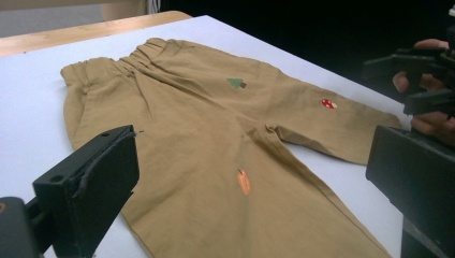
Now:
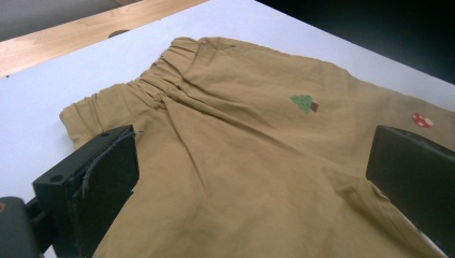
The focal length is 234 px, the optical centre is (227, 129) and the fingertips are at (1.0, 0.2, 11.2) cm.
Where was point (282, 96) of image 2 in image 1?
[221, 77]
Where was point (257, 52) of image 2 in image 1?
[210, 51]
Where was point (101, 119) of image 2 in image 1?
[88, 75]
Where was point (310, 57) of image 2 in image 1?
[252, 58]
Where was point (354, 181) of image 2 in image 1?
[256, 124]
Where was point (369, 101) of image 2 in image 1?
[288, 87]
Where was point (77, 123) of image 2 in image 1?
[72, 75]
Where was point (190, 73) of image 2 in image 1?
[156, 59]
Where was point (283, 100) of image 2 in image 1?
[220, 79]
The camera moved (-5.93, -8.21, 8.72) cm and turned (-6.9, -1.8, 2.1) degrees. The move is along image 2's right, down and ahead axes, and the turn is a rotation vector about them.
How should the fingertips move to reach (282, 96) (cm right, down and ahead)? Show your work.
Same point in image 1: (221, 77)
Lens distortion: small
Corrected for the turn = (221, 77) rotated by (6.9, 1.8, -2.1) degrees = (226, 47)
Disparity in x = 226 - 282 = -56 px
Pixels from centre = 226 - 227 = -1 px
Depth = (focal length * move right - pixels from centre * move ahead) / disparity = (234 * (-5.93) - (-1) * 8.72) / (-56) = (-1387.62 - (-8.72)) / (-56) = -1378.9 / (-56) = 24.6 cm
Right of the camera = (x - centre x) * depth / focal length = (282 - 227) * 24.6 / 234 = 5.8 cm
Down from the camera = (y - centre y) * depth / focal length = (96 - 129) * 24.6 / 234 = -3.5 cm
From the fingertips = (right, down, depth) - fingertips = (5.8, -3.5, 24.6) - (1.0, 0.2, 11.2) = (4.8, -3.7, 13.4) cm
Would the fingertips close on that exact spot? no
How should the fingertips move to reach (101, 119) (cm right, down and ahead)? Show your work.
Same point in image 1: (88, 75)
Lens distortion: small
Corrected for the turn = (88, 75) rotated by (6.9, 1.8, -2.1) degrees = (91, 51)
Disparity in y = 51 - 119 = -68 px
Pixels from centre = 51 - 129 = -78 px
Depth = (focal length * move down - pixels from centre * move ahead) / disparity = (234 * (-8.21) - (-78) * 8.72) / (-68) = (-1921.14 - (-680.16)) / (-68) = -1240.98 / (-68) = 18.2 cm
Right of the camera = (x - centre x) * depth / focal length = (101 - 227) * 18.2 / 234 = -9.8 cm
Down from the camera = (y - centre y) * depth / focal length = (119 - 129) * 18.2 / 234 = -0.8 cm
From the fingertips = (right, down, depth) - fingertips = (-9.8, -0.8, 18.2) - (1.0, 0.2, 11.2) = (-10.8, -1.0, 7.0) cm
Would the fingertips close on that exact spot? no
